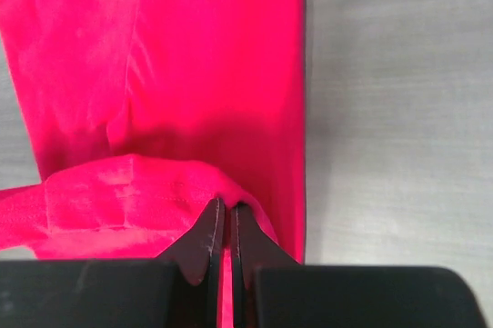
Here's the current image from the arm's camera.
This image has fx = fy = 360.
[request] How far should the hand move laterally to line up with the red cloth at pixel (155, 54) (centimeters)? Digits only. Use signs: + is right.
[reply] -3.9
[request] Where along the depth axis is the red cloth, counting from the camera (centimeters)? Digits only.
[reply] 18.7
